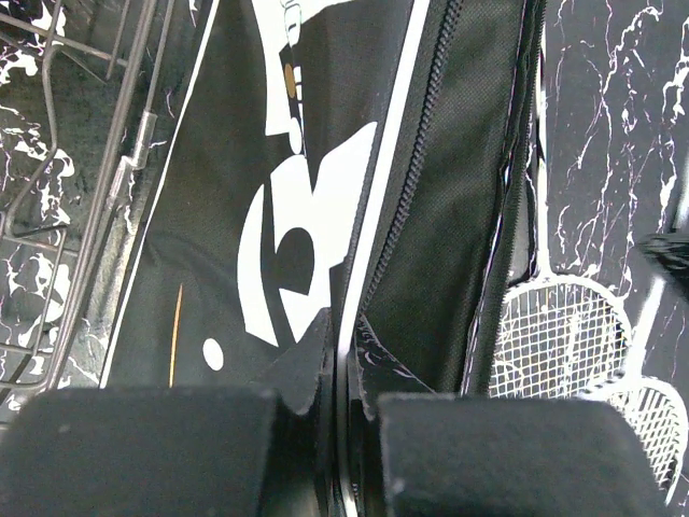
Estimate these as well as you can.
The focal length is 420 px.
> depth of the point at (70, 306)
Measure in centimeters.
Roughly 25.7 cm.
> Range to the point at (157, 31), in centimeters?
Roughly 24.7 cm.
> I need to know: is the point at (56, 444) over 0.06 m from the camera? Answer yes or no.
No.
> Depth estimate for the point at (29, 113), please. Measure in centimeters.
Roughly 23.7 cm.
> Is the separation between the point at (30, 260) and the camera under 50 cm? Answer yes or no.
Yes.
